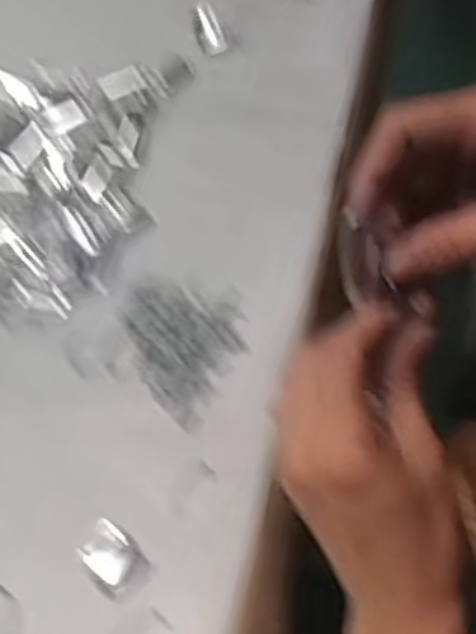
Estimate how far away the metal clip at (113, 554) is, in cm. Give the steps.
Opposite edges: (91, 530), (135, 585)
Actual size ≈ 4.3 cm
Apparent size = √((135 - 91)² + (585 - 530)²) = 70 px
Focal length ≈ 810 px
Distance = focal length × actual size / apparent size = 810 × 4.3 / 70 = 49.8 cm
